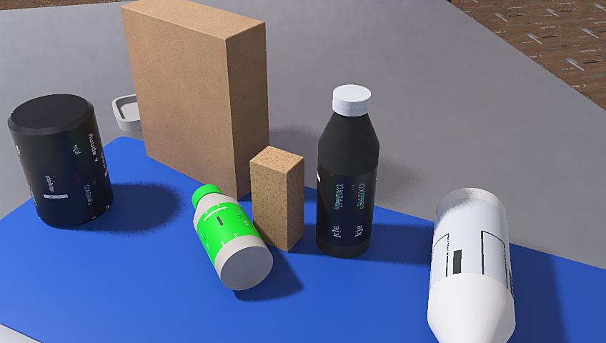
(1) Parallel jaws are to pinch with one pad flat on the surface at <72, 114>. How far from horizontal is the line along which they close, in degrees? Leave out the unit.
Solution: 90
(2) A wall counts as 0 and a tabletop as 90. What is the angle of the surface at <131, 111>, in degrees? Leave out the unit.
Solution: 90
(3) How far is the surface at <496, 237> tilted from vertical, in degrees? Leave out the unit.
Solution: 60
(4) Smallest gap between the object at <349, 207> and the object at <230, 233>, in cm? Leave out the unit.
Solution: 5.4
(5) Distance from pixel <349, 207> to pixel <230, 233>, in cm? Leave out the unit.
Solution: 10.3
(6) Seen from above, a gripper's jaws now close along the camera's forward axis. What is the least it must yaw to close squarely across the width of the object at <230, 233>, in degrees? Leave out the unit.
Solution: 64
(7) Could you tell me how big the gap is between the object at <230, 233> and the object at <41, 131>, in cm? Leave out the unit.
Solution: 8.8
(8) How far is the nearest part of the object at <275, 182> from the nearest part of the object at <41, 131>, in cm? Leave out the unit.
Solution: 15.4
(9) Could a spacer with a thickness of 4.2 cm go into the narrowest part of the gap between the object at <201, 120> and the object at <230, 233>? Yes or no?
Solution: No
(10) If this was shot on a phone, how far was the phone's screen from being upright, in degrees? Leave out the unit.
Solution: 35
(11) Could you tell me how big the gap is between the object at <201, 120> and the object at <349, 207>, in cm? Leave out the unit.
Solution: 9.4
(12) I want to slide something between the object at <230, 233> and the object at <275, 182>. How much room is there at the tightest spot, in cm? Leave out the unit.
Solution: 0.4
